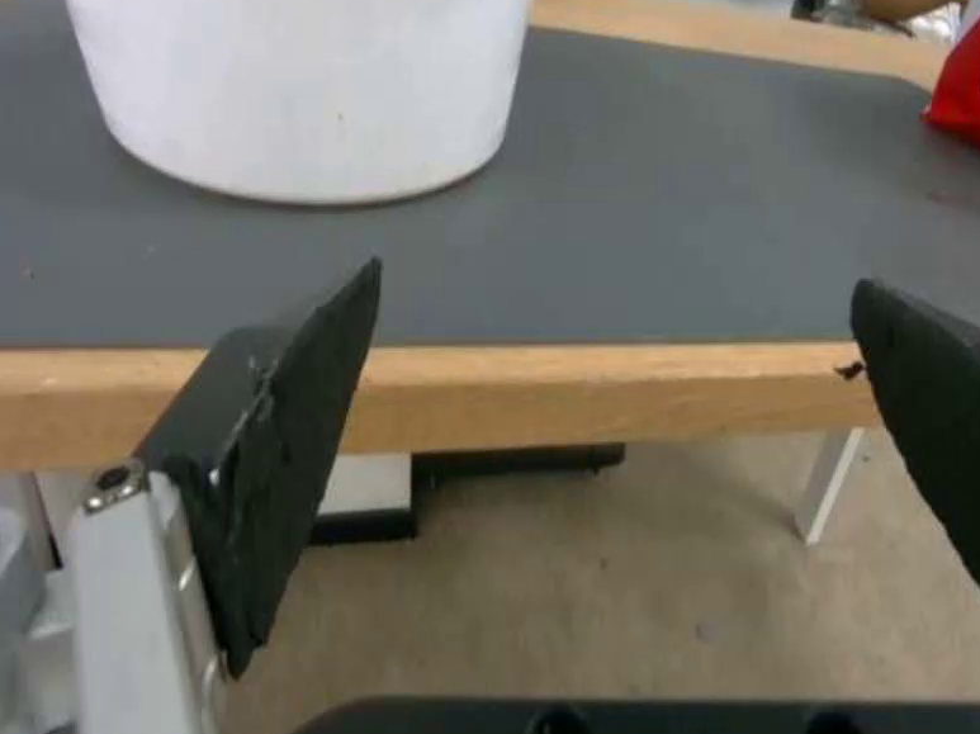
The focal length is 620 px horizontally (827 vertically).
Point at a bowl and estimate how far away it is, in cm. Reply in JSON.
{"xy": [288, 32], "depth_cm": 23.1}
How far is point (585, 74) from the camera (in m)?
0.488
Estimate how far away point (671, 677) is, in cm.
105.9
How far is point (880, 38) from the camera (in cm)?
89.5
